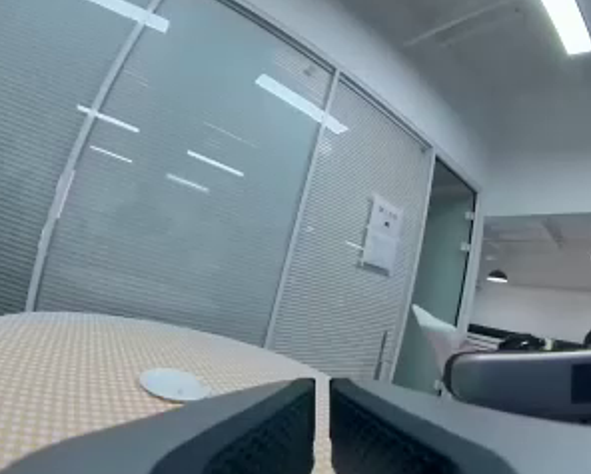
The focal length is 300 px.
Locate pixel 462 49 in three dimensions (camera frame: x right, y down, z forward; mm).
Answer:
(1579, -1806, 2365)

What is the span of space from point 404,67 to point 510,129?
1513 millimetres

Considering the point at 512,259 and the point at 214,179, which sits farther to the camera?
the point at 512,259

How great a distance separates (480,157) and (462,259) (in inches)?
43.86

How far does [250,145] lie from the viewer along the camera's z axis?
4.789ft

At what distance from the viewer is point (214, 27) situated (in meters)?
1.333

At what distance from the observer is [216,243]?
4.514 ft

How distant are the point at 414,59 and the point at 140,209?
7.758ft

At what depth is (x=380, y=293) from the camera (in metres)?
1.955

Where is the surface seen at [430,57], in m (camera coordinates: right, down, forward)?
(1.205, -1.633, 2.333)

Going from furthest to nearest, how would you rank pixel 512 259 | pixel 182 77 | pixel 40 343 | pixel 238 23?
pixel 512 259 > pixel 238 23 > pixel 182 77 > pixel 40 343

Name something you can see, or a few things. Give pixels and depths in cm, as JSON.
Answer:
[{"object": "plate", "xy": [174, 385], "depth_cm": 58.2}]

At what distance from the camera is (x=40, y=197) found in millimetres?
979

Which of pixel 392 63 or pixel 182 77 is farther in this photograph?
pixel 392 63

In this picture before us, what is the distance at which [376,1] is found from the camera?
6.460ft

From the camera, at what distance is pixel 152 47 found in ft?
3.887

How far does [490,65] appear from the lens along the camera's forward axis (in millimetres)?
2431

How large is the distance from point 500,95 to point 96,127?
3.665 metres
